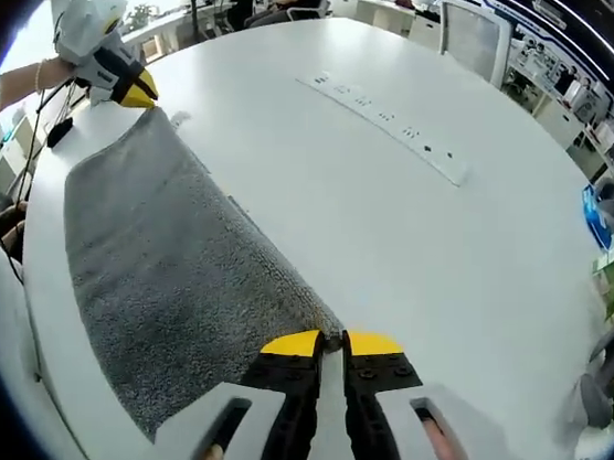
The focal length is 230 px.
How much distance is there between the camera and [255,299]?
0.141 metres

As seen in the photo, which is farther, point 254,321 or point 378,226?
point 378,226

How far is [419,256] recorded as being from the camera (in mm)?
180

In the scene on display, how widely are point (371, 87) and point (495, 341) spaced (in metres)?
0.382

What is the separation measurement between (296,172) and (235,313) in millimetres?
138

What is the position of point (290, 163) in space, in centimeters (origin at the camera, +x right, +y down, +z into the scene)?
(-1.6, -6.5, 22.3)

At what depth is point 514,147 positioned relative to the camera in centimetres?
28.5

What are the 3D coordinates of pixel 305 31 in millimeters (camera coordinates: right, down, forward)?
(-19, -579, 500)

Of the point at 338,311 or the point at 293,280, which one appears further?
the point at 338,311

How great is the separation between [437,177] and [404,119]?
0.107 m

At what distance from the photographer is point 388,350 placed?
83 millimetres

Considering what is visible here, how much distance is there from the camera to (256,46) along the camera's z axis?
1.354 ft

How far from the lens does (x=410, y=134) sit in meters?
0.260

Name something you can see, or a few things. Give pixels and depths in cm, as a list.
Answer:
- long white power strip [384,124]: 26.5 cm

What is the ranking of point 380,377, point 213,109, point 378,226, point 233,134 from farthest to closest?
point 213,109, point 233,134, point 378,226, point 380,377

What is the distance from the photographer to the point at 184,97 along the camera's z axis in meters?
0.295

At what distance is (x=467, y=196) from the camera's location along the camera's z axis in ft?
0.705

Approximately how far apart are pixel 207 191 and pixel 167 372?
139mm
